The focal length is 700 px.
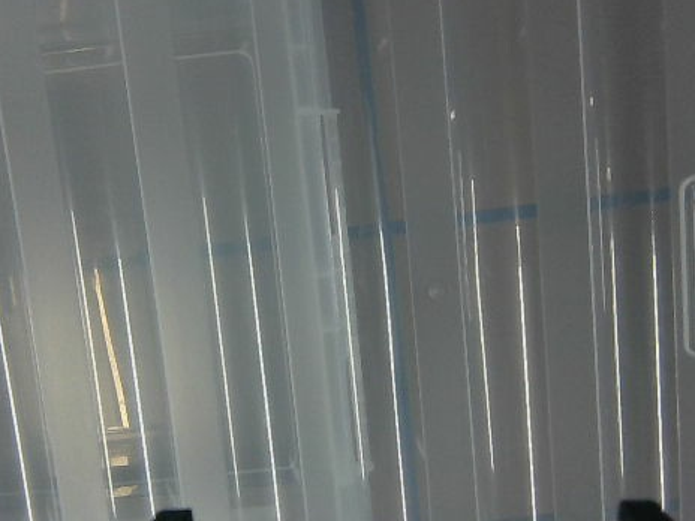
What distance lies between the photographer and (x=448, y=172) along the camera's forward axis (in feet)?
1.119

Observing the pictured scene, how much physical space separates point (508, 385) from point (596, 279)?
2.73 inches

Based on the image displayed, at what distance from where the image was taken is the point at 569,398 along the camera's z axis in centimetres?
35.4

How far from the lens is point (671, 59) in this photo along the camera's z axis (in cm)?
33.2

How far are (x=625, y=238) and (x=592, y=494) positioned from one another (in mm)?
134

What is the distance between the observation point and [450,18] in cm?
33.3

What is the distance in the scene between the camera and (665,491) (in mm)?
360

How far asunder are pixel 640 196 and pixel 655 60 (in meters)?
0.065

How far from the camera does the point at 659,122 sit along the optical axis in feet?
1.102

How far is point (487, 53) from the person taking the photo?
0.334 metres

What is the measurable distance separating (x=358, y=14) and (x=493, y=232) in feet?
0.406

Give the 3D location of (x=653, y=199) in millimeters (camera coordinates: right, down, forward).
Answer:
(150, -30, 340)

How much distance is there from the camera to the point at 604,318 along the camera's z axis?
34.9 centimetres

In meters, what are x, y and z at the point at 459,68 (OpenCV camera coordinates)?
(0.054, -0.092, 0.335)

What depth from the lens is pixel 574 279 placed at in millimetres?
346

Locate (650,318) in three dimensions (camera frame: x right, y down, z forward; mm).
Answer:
(152, 29, 348)

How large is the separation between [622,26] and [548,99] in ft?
0.157

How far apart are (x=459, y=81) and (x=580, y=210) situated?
0.087m
